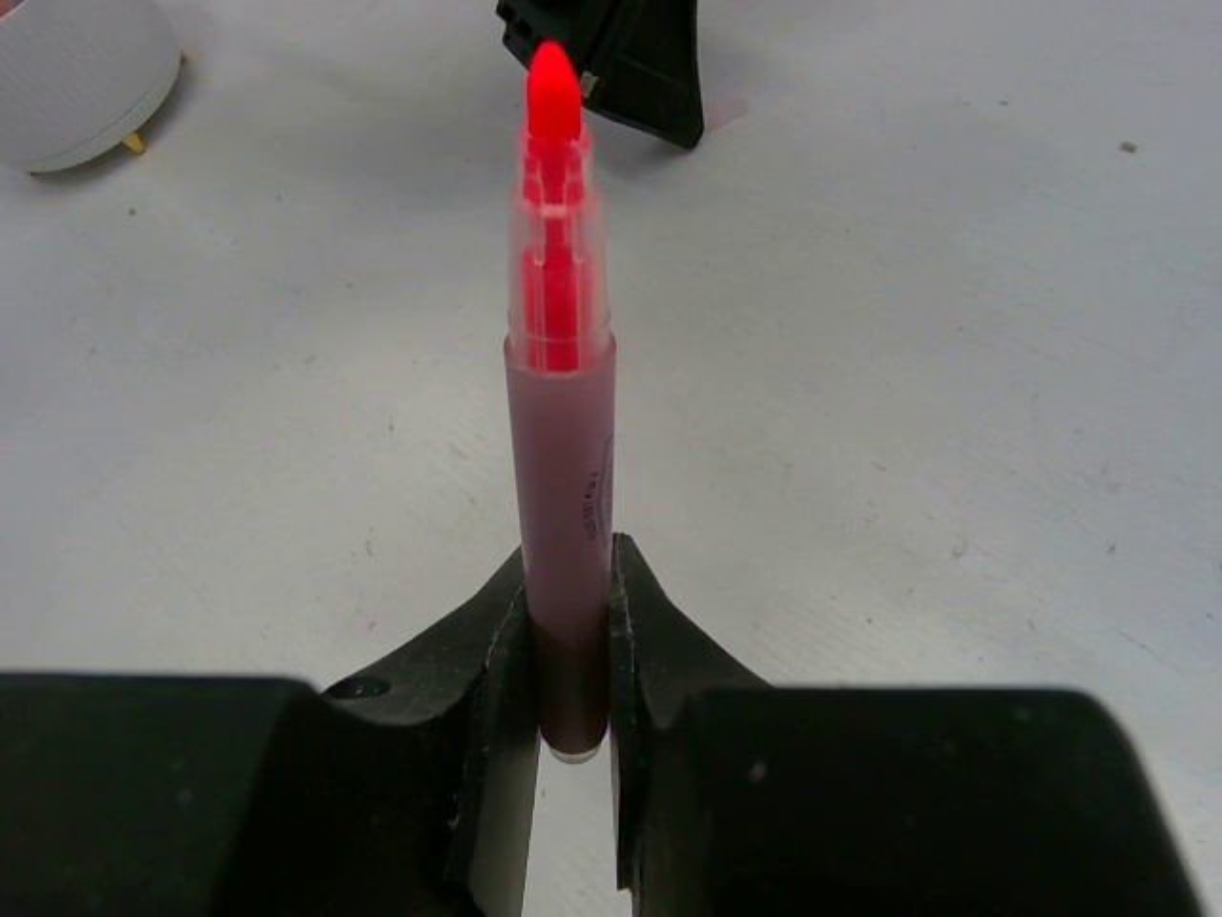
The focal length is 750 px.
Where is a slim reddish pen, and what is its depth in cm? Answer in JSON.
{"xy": [558, 344], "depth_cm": 7.0}
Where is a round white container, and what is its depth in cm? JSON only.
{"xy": [86, 65], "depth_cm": 42.2}
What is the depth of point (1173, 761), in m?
0.22
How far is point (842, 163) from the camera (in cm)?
34.1
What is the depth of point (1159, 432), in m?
0.26
